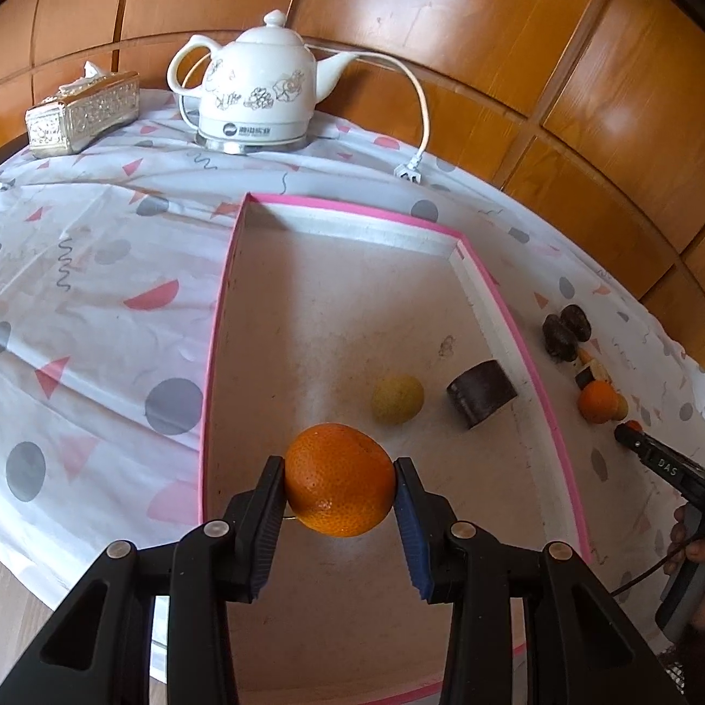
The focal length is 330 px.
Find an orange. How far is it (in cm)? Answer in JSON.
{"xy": [339, 480], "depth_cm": 10.2}
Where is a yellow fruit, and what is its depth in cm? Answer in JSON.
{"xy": [398, 399], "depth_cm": 15.8}
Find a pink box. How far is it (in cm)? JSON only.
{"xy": [514, 339], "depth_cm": 20.5}
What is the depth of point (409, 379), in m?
0.162
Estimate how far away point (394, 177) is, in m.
0.302
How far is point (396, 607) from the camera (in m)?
0.124
